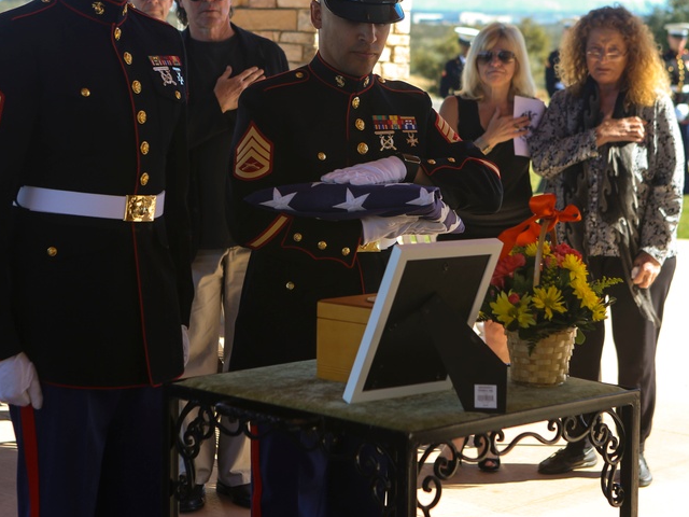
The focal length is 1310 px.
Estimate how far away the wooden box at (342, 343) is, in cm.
310.0
